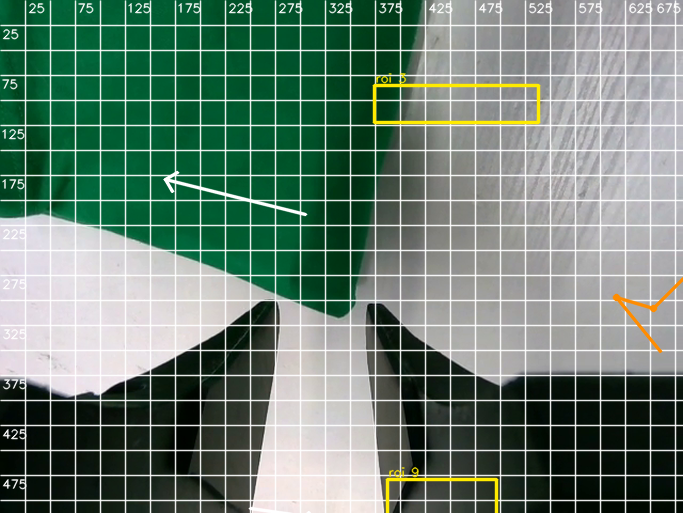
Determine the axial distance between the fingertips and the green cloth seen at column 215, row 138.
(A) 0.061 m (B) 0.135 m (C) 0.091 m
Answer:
A
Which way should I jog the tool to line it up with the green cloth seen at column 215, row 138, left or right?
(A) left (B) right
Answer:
A
